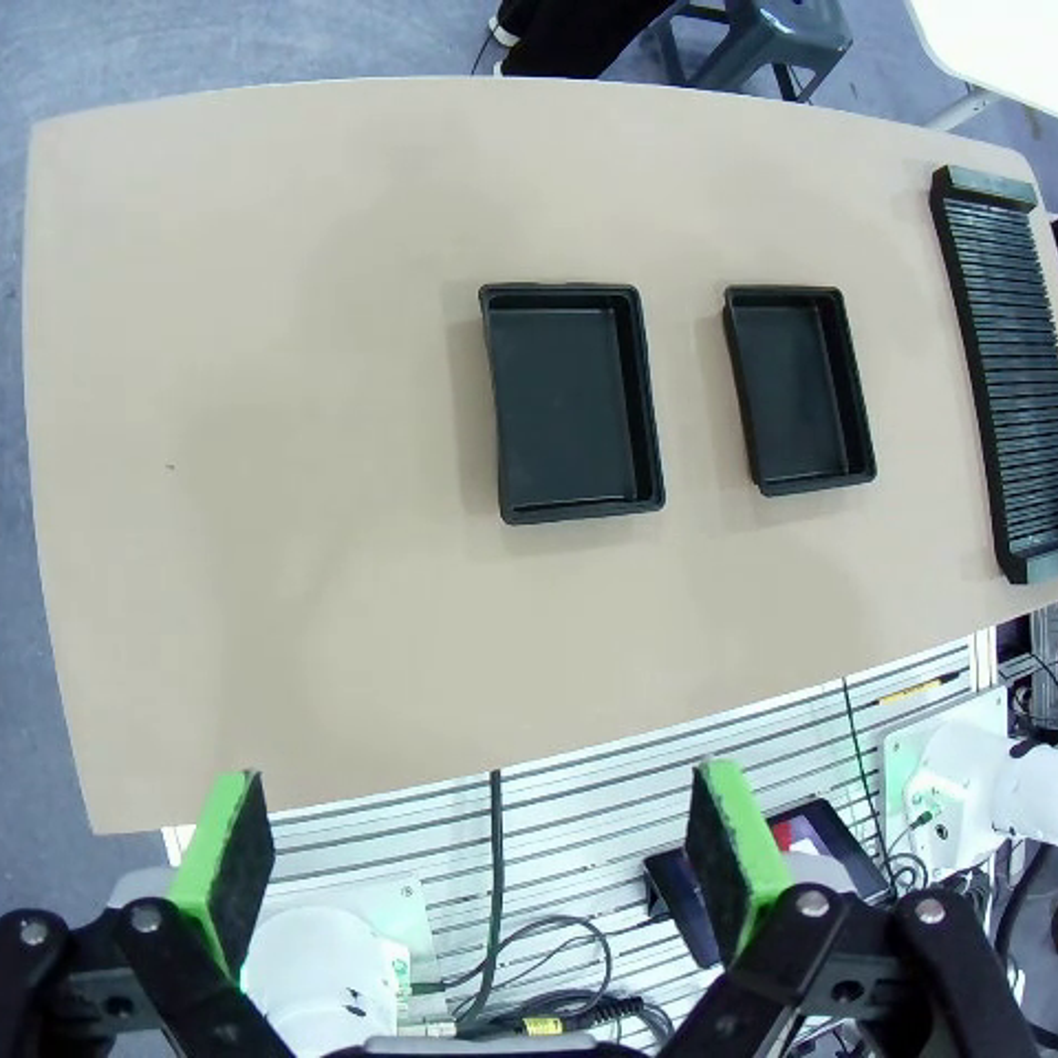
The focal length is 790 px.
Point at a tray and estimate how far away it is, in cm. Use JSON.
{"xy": [578, 450], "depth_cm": 64.6}
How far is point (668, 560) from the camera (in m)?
0.664
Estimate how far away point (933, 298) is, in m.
0.754
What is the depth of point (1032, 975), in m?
1.966
